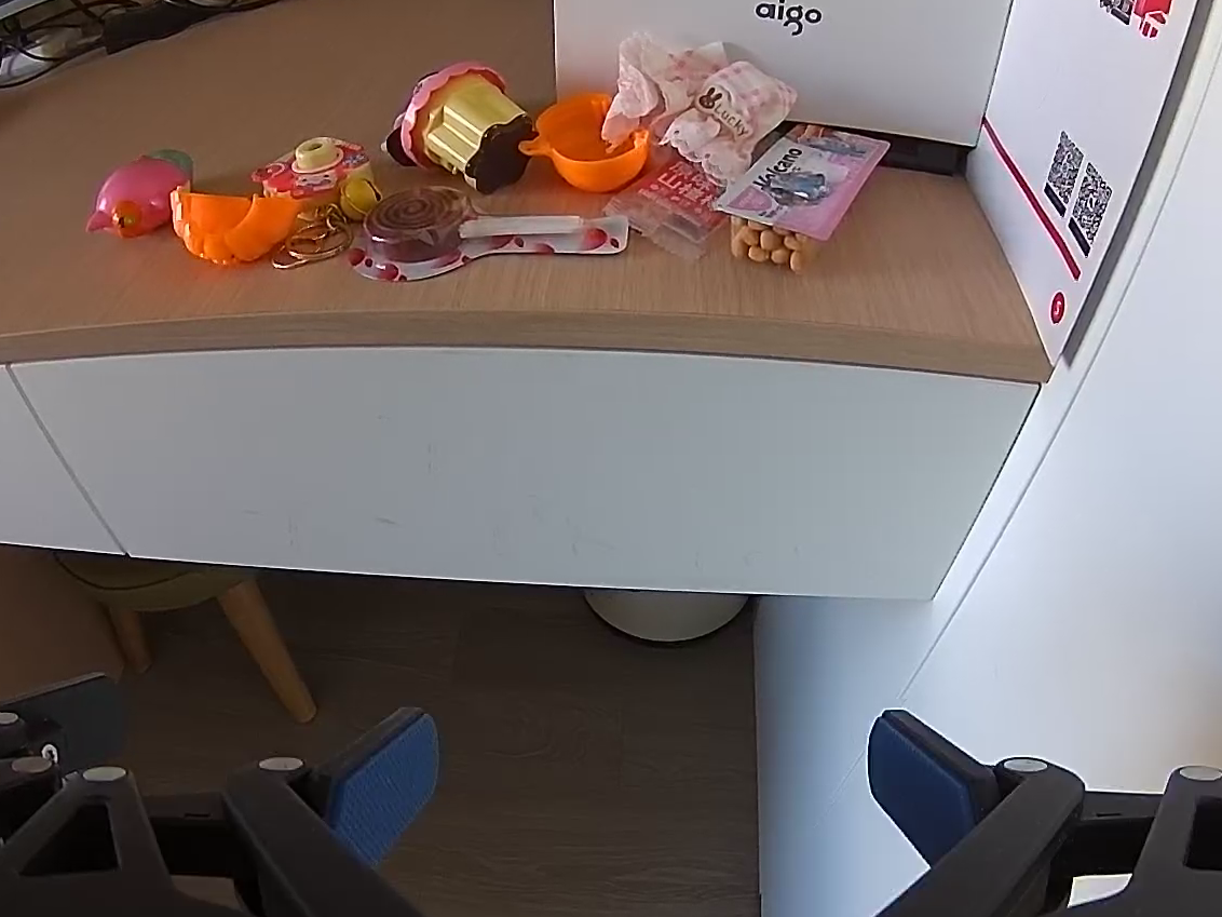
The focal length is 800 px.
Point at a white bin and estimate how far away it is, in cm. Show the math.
Pixel: (666, 615)
Opposite edges: (596, 616), (732, 621)
Apparent span = sqrt((732 - 596)^2 + (621 - 616)^2) = 136 px
Actual span ≈ 19.2 cm
Depth = focal length * actual span / apparent span = 800 * 19.2 / 136 = 112.9 cm
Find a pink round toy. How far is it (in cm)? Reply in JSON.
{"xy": [134, 196], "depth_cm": 29.4}
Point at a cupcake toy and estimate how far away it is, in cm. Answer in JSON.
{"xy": [461, 120], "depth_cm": 30.2}
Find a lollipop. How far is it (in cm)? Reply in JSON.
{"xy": [447, 231], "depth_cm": 29.2}
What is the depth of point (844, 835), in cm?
59.1
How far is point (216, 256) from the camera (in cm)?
28.6
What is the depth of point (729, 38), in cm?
31.3
